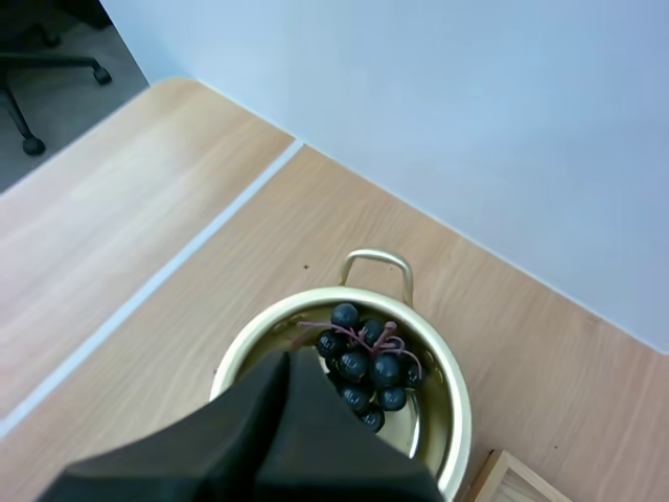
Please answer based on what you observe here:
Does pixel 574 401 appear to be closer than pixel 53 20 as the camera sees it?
Yes

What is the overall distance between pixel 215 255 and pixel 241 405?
0.240 meters

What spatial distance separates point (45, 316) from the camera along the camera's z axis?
11.63 inches

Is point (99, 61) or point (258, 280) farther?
point (99, 61)

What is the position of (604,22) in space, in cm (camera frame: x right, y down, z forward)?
(11.5, -10.0, 17.3)

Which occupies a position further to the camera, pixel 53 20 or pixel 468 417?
pixel 53 20

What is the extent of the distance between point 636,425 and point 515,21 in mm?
243

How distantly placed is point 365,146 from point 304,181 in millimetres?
60

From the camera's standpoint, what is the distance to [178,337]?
0.284 meters

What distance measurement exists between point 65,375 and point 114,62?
1.429 m

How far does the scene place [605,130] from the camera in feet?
0.691

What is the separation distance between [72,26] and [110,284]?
1615mm

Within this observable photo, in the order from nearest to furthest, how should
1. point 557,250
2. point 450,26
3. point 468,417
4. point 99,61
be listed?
1. point 468,417
2. point 450,26
3. point 557,250
4. point 99,61

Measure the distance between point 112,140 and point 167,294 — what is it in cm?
15.5

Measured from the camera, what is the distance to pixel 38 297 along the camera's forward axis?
0.988 ft

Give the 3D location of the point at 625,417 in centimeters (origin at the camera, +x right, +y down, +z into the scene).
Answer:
(17.7, 10.0, 24.7)

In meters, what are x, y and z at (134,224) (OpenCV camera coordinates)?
(-0.160, -0.024, 0.317)

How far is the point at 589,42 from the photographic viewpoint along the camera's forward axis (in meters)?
0.183

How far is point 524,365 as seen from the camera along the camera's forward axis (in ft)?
0.858

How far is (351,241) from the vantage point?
0.300m

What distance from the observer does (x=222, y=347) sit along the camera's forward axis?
0.914 feet

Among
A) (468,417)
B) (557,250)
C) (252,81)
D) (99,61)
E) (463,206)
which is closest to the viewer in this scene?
(468,417)

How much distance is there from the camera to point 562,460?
0.241 metres
